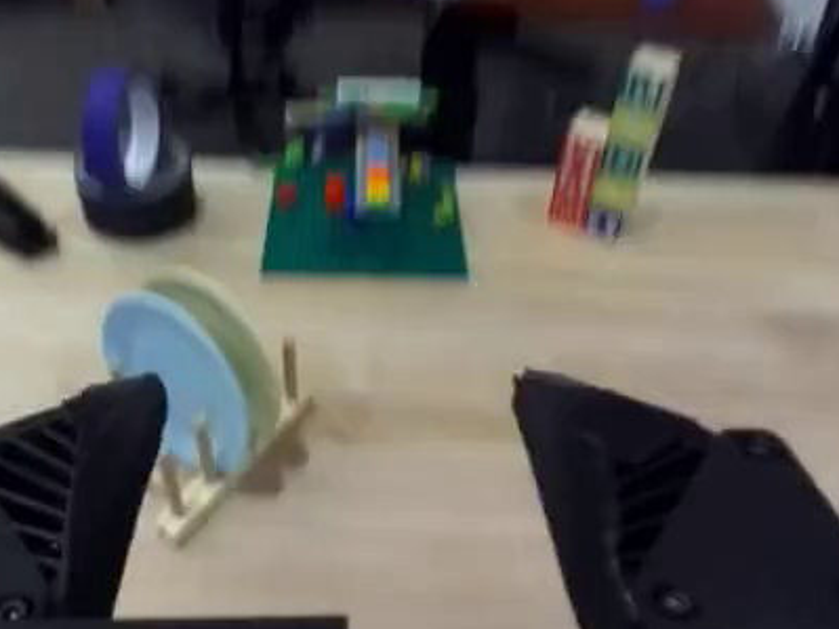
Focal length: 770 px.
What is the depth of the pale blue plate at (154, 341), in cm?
41.3
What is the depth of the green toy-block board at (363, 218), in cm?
64.0
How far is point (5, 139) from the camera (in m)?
2.397
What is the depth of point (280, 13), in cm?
191.7
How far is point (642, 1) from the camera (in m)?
1.266
